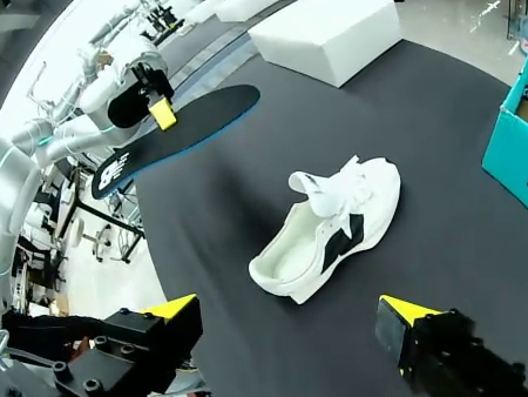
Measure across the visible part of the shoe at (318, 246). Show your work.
True span ≈ 24.3 cm
Edge pixels: (293, 300), (358, 161)
Span in the image = √((358 − 293)² + (300 − 161)²) = 153 px
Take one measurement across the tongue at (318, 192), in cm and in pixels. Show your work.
True span ≈ 7.5 cm
Edge pixels: (299, 172), (337, 212)
Span in the image = √((337 − 299)² + (212 − 172)²) = 55 px
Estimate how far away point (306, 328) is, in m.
0.38
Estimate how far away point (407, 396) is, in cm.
26.6
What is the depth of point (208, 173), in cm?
63.5
